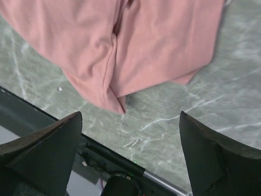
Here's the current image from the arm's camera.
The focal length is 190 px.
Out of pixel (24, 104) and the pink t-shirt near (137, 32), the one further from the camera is pixel (24, 104).
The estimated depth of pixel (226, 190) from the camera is 70 millimeters.
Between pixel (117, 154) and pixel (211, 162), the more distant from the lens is pixel (117, 154).
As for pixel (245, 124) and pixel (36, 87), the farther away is pixel (36, 87).
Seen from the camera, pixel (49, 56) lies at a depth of 250 millimeters.
